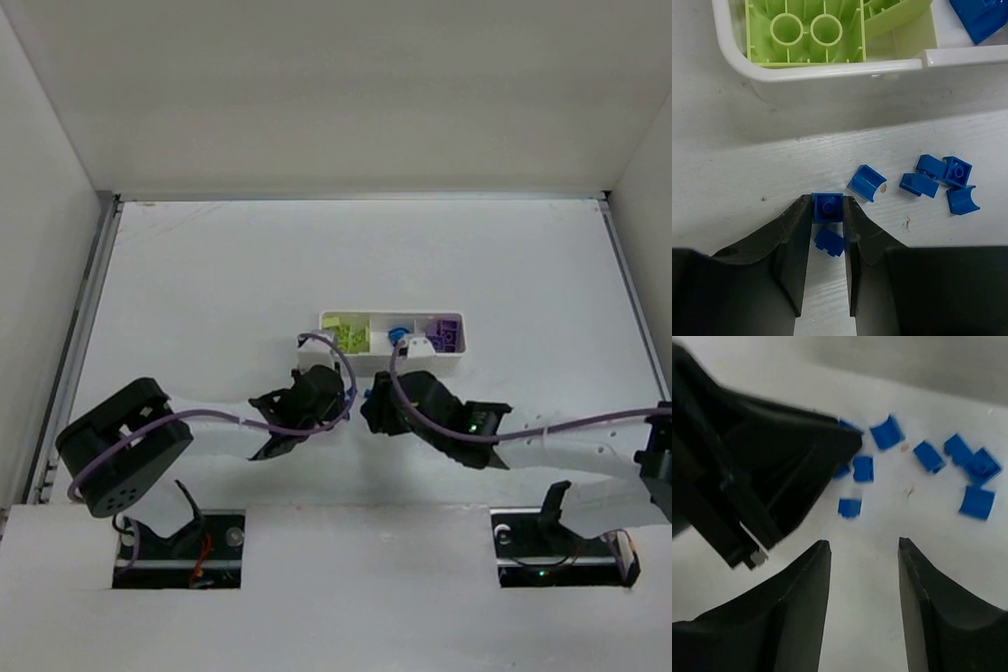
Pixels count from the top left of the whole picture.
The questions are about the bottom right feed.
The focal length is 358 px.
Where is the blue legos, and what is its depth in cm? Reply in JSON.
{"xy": [977, 502], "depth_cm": 19.4}
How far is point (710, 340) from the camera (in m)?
0.280
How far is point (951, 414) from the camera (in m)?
0.205
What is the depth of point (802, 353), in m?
0.246
